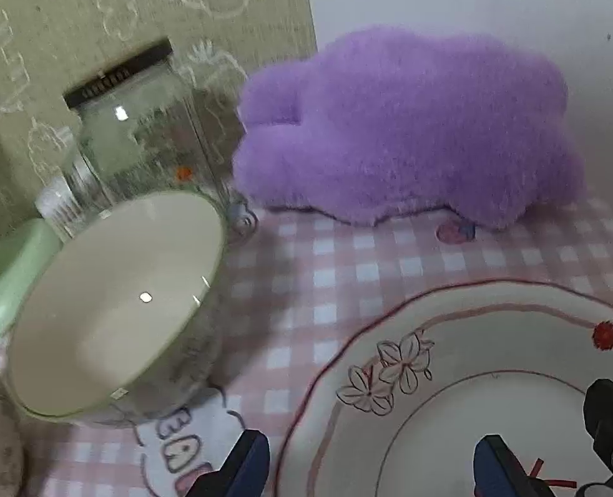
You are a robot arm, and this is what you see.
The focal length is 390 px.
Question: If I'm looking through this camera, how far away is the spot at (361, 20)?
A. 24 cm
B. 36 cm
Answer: A

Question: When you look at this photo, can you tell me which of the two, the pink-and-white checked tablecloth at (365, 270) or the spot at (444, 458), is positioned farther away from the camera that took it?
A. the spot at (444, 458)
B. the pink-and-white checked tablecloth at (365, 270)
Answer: B

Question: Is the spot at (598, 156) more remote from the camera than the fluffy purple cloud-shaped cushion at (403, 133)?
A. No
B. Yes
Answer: B

